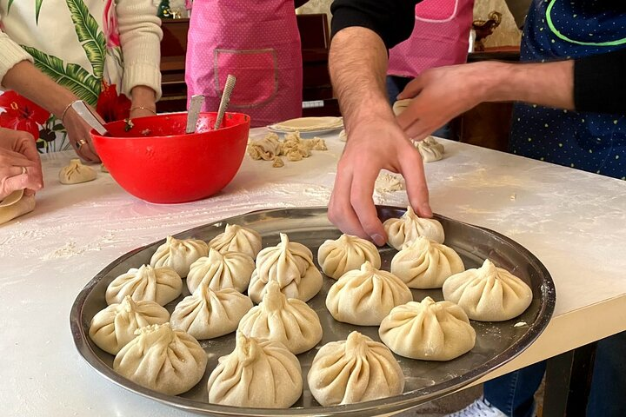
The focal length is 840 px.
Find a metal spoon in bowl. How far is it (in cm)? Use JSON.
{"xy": [224, 100], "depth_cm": 154.7}
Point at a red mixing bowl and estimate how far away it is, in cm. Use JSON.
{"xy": [173, 155], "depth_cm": 145.6}
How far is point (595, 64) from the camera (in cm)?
147.3
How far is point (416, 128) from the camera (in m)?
1.565
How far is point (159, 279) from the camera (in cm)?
119.8
